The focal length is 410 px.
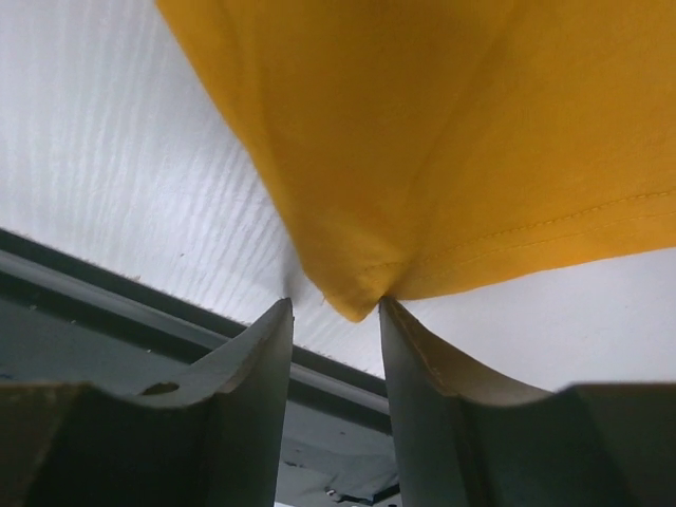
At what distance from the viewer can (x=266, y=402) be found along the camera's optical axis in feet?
0.309

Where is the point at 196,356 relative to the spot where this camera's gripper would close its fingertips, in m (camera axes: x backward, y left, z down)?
(-0.031, 0.061, 0.025)

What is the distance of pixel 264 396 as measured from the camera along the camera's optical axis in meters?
0.091

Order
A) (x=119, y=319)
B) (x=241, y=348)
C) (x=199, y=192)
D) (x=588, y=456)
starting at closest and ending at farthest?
(x=588, y=456) → (x=241, y=348) → (x=199, y=192) → (x=119, y=319)

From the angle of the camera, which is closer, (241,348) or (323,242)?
(241,348)

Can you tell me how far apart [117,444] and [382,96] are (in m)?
0.088

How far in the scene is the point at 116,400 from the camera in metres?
0.039

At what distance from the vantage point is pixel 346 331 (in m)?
0.162

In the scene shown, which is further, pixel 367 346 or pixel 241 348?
pixel 367 346

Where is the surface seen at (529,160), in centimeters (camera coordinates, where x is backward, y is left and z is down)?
(-10.6, -4.9, -2.6)

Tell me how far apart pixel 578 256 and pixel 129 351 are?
0.177 m

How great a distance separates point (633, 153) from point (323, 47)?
81 millimetres

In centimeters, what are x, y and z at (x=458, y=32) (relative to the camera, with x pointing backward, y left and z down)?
(-8.8, -2.6, -4.9)

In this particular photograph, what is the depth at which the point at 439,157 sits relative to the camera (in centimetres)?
10.9

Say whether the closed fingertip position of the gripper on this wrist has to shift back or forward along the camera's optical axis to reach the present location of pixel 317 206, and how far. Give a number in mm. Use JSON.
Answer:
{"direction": "back", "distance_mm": 29}

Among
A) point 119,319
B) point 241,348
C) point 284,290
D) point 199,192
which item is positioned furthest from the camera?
point 119,319

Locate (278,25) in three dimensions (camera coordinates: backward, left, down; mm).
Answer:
(-88, 13, -50)

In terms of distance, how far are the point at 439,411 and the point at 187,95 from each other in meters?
0.092

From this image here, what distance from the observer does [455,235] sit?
124 millimetres

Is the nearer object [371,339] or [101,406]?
[101,406]

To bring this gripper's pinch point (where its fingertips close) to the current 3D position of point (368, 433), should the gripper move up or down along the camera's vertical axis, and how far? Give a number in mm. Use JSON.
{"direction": "down", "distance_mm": 75}

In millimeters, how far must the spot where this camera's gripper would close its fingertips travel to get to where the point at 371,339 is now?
25

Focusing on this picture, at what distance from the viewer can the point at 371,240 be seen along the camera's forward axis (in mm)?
129

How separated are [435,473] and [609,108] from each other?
90 mm

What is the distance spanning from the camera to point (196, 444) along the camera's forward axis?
53 mm

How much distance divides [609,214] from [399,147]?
63 millimetres

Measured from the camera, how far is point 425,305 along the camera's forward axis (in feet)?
0.489
